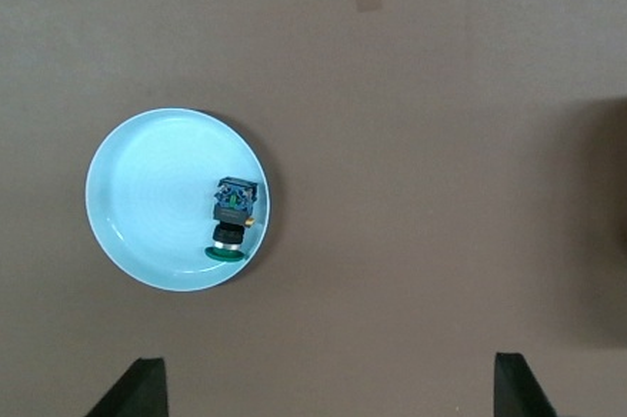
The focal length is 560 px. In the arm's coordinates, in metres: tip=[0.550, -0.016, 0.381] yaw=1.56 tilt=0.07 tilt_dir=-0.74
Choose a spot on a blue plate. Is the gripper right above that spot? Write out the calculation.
Blue plate: pixel (156, 172)
Going straight down, the gripper lands at: (378, 162)
Error right in the picture ≈ -0.225 m
Error up in the picture ≈ -0.006 m
Picture right, in the arm's axes = (cos(yaw), sin(yaw)) = (cos(1.56), sin(1.56)) = (0.011, 1.000)
Picture up, in the arm's axes = (-sin(yaw), cos(yaw)) = (-1.000, 0.011)
Move = error right * picture right + error up * picture up = -0.225 * (0.011, 1.000) + (-0.006) * (-1.000, 0.011) = (0.004, -0.225) m
Goal = tip + move = (0.550, -0.016) + (0.004, -0.225) = (0.554, -0.241) m
Length of the move = sqrt(0.004^2 + (-0.225)^2) = 0.225 m
Lined up (within 0.02 m)? 0.225 >= 0.02, so no
